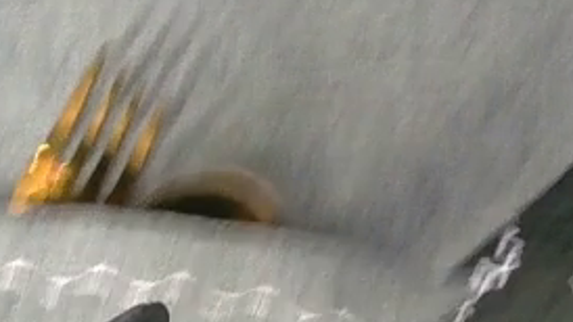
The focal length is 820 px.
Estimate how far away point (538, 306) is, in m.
0.218
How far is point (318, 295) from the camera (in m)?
0.221
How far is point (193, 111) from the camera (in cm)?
21.2
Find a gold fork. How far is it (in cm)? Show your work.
Position in the image: (90, 159)
Edges: (53, 126), (137, 178)
Size in pixels = √((137 - 53)² + (178 - 126)²) = 99 px
Real size ≈ 2.6 cm
Depth = focal length · real size / size in pixels = 820 · 2.6 / 99 = 21.5 cm
